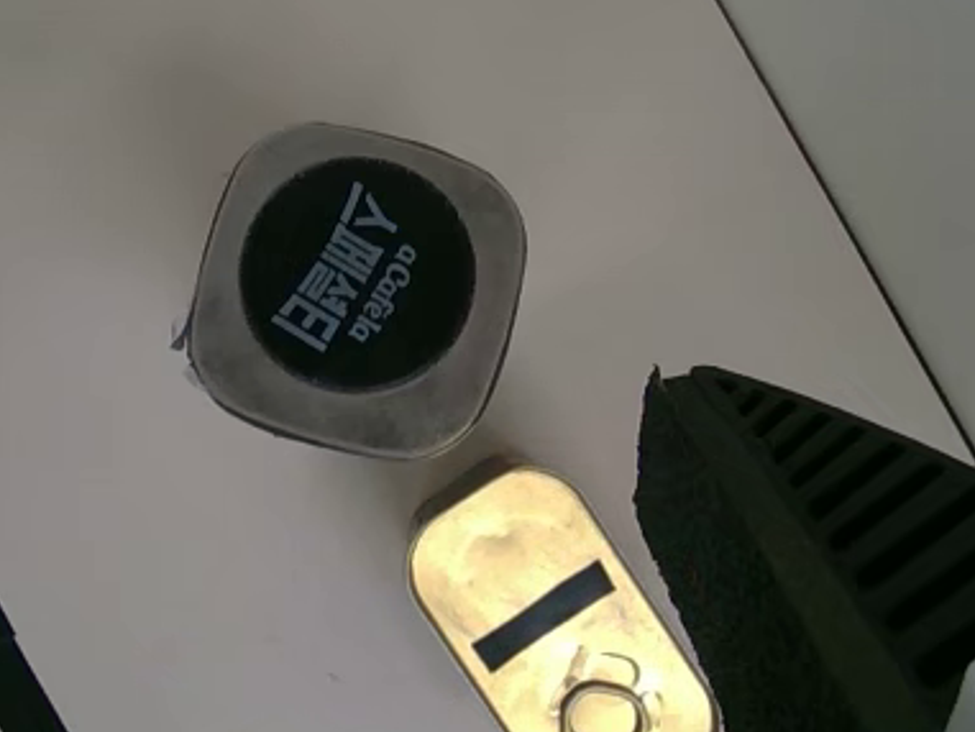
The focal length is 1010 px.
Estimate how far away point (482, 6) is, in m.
0.33
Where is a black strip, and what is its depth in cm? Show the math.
Location: (589, 584)
Edge pixels: (482, 657), (608, 573)
Size in the image = sqrt((608 - 482)^2 + (657 - 573)^2) = 151 px
True size ≈ 4.2 cm
Distance from the camera = focal length * true size / size in the image = 1010 * 4.2 / 151 = 28.1 cm
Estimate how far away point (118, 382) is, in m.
0.33
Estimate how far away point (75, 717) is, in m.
0.33
